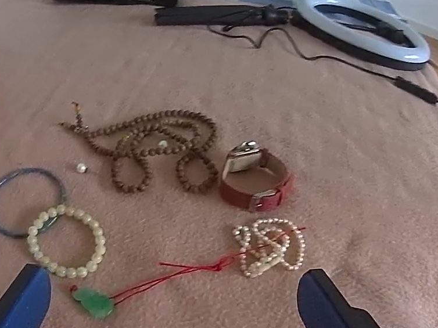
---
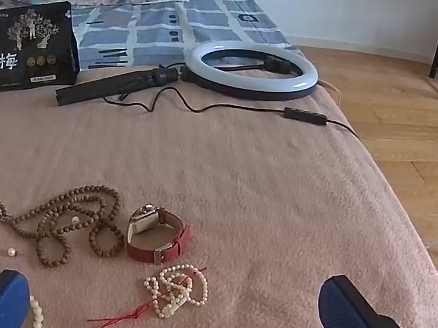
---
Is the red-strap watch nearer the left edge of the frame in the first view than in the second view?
no
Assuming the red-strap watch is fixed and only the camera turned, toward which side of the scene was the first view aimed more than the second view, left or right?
left
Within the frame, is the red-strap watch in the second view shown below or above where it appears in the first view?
below
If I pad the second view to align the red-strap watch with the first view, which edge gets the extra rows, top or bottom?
bottom
